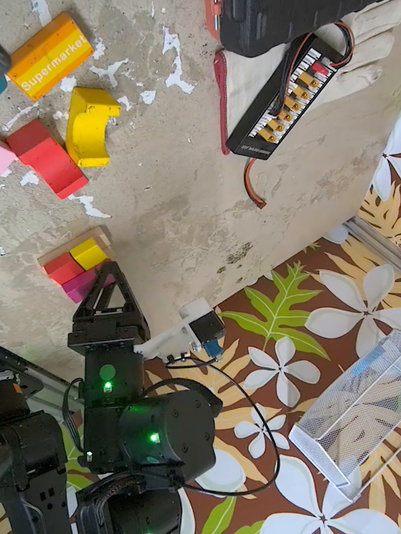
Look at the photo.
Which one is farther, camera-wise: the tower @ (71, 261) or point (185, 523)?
point (185, 523)
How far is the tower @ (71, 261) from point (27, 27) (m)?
about 0.227 m
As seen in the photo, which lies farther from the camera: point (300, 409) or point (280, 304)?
point (280, 304)
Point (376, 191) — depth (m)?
about 0.849 m
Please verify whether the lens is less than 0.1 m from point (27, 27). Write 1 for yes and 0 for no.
0
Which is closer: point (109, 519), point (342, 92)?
point (109, 519)
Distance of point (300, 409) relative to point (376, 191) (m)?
about 0.510 m
